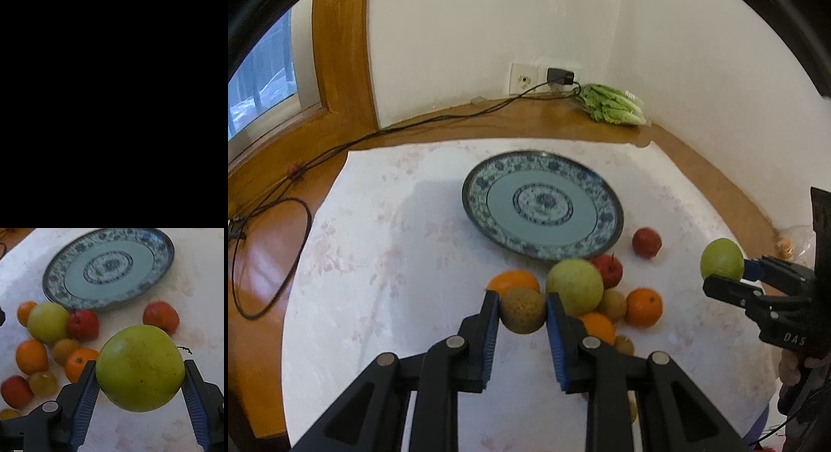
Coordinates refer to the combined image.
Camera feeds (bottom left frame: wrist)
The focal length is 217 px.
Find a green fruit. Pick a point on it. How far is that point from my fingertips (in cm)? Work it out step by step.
Where the fingertips would meet: at (144, 368), depth: about 12.9 cm
Green fruit: at (140, 367), depth: about 9.4 cm
Ahead = object depth - fingertip depth = 9.4 - 12.9 = -3.5 cm
Right of the fingertips: about -0.2 cm
Down from the fingertips: about -1.0 cm
Straight-line distance = sqrt(ahead^2 + right^2 + down^2) = sqrt((-3.5)^2 + (-0.2)^2 + (-1.0)^2) = 3.6 cm
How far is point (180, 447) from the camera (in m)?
0.135
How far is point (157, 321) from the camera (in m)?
0.186
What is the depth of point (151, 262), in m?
0.268
